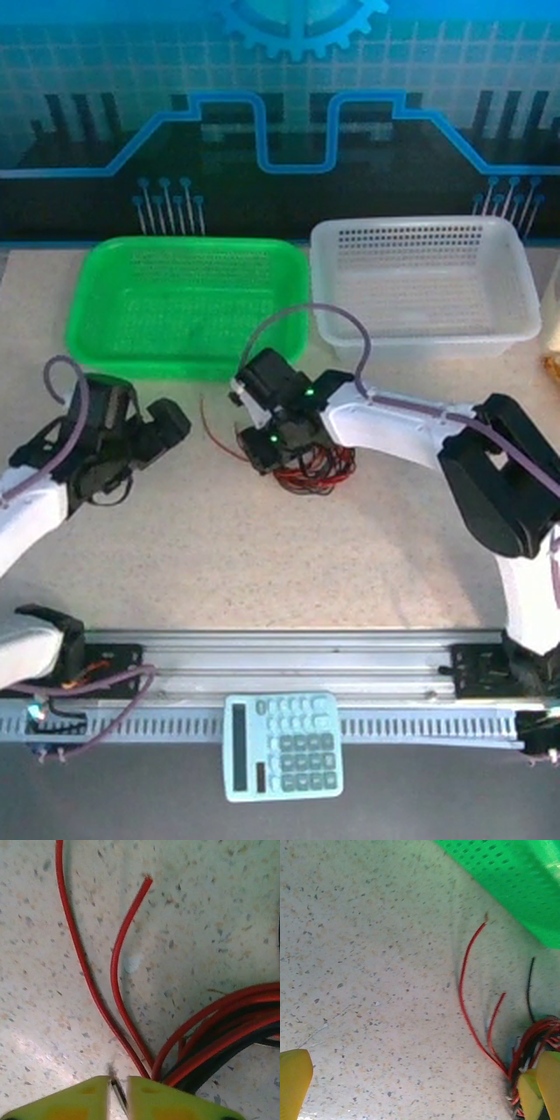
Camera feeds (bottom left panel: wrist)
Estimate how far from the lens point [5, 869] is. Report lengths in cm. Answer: 13.1 cm
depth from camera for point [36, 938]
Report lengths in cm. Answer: 13.0 cm
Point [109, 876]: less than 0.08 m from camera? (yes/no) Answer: No
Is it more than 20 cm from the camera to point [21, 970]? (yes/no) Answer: No
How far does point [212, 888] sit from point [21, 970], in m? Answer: 0.098 m
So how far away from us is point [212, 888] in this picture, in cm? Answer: 12.1 cm
